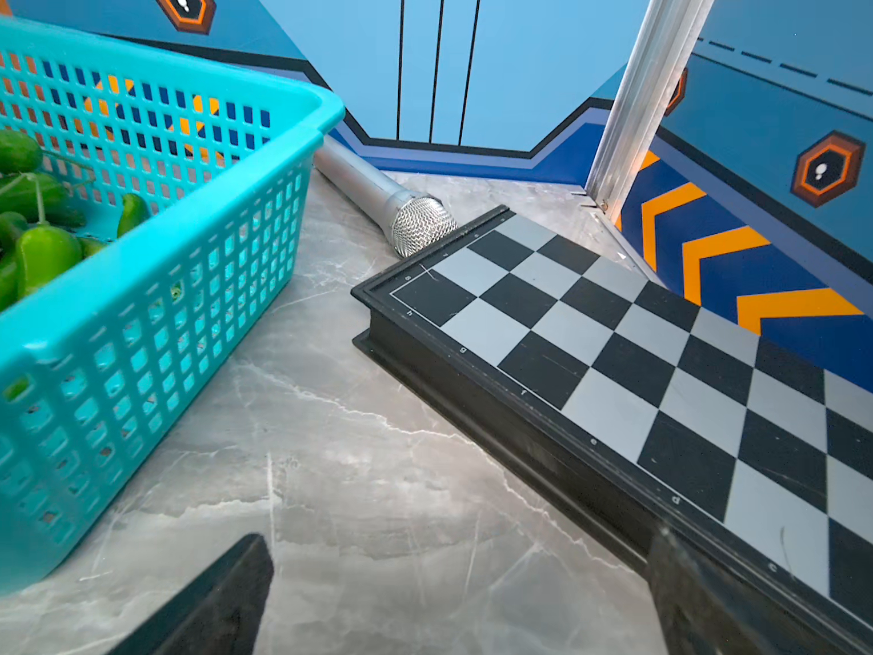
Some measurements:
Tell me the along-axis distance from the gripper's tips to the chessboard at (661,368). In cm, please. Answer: 11.5 centimetres
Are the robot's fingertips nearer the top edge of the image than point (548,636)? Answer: Yes
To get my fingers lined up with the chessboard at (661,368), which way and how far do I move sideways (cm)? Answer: Right by 10.8 centimetres
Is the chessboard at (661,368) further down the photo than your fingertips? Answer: No
